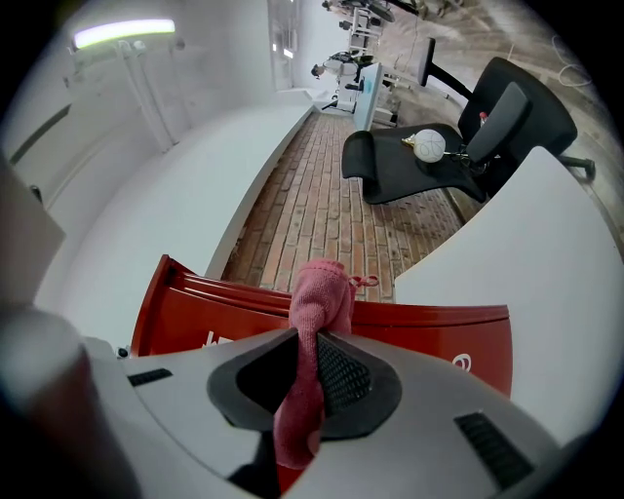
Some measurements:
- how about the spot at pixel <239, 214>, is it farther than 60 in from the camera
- no
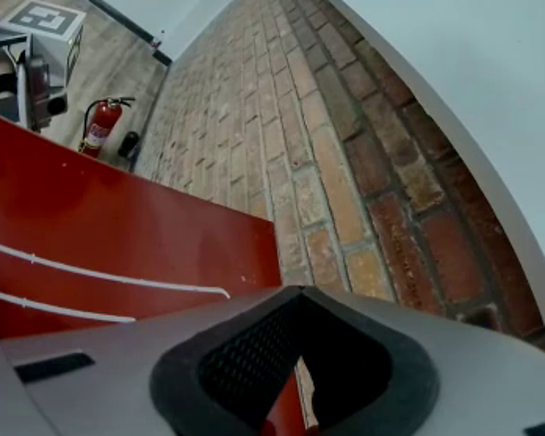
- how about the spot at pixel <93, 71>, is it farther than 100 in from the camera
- no
